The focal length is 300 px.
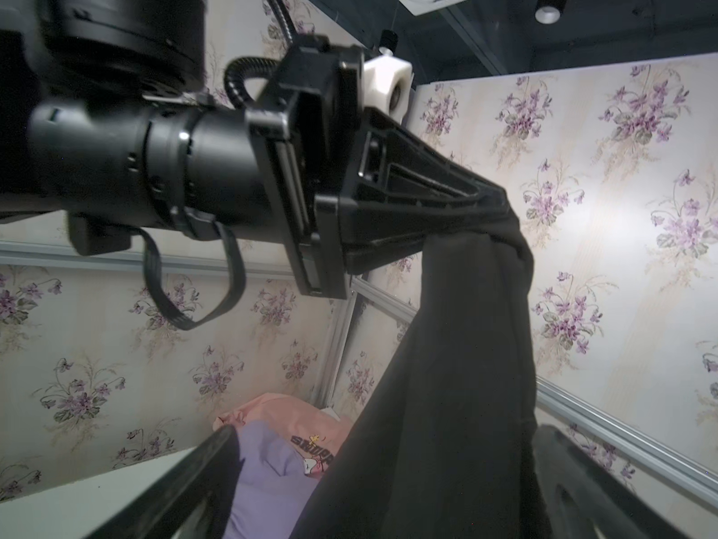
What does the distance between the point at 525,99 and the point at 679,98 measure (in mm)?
261

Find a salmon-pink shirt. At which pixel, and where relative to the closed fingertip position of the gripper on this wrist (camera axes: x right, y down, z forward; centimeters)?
(283,416), offset (-19.6, 30.1, 70.1)

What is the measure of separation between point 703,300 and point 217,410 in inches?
38.85

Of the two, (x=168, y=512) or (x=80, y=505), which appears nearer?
(x=168, y=512)

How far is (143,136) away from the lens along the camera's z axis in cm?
12.6

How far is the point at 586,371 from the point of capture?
0.509 m

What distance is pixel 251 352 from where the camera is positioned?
31.67 inches

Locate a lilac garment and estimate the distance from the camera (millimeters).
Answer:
(269,476), 603 millimeters

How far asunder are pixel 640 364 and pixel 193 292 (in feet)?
2.772

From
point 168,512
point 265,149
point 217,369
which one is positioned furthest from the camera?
point 217,369

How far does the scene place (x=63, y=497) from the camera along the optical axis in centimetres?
55.9

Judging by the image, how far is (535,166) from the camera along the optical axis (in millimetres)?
611

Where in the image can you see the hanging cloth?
(451, 373)

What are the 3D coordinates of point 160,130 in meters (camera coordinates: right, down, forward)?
(-0.078, -0.051, 0.127)

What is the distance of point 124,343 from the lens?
62.9 centimetres

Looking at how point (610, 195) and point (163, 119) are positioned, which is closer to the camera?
point (163, 119)

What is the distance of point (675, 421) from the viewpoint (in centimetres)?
41.6

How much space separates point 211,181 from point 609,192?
64.5 cm

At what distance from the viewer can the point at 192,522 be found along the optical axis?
8.4 centimetres

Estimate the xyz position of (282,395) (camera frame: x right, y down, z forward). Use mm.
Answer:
(-209, 329, 869)
